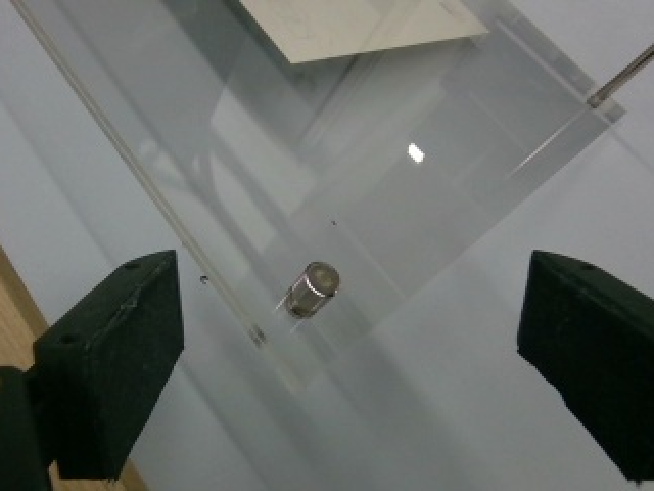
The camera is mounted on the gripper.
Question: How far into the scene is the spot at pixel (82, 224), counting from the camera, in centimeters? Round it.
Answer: The camera is 13cm from the spot at pixel (82, 224).

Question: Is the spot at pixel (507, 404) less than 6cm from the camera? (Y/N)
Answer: N

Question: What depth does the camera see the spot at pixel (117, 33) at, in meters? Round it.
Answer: It's 0.16m away.

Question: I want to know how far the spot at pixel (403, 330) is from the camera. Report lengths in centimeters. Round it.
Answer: It's about 14cm away.

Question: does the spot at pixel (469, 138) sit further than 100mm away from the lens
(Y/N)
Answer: Y

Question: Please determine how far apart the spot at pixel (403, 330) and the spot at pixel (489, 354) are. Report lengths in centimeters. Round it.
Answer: Roughly 3cm in a straight line.

